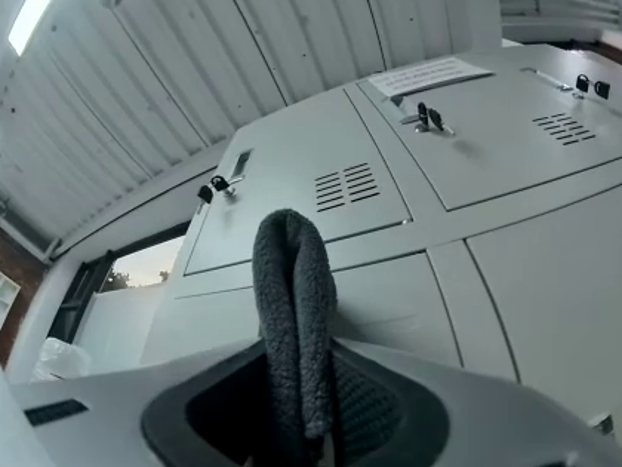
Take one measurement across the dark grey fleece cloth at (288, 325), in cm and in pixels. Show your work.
Actual size ≈ 3.0 cm
Edge pixels: (261, 328), (329, 321)
Apparent size = √((329 - 261)² + (328 - 321)²) = 68 px
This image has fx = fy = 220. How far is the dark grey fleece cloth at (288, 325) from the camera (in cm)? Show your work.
Depth = focal length × actual size / apparent size = 220 × 3.0 / 68 = 9.7 cm
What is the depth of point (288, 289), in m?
0.103
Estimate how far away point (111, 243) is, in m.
2.278
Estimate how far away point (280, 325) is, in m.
0.094
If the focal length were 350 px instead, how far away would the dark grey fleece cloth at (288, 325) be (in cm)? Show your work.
Depth = focal length × actual size / apparent size = 350 × 3.0 / 68 = 15.4 cm
